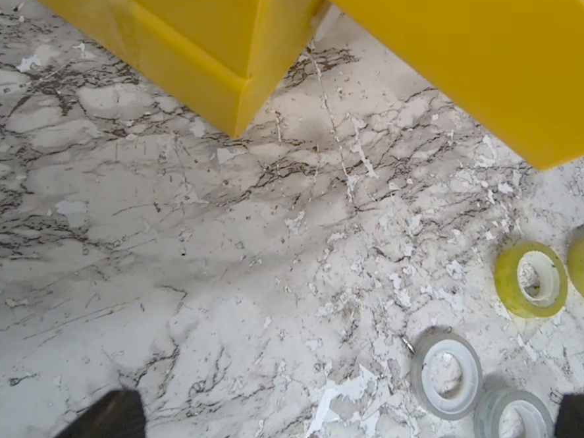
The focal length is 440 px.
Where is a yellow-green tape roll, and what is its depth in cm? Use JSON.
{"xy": [529, 263], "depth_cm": 32.3}
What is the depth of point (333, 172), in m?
0.301
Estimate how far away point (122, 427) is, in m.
0.090
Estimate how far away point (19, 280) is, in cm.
23.0
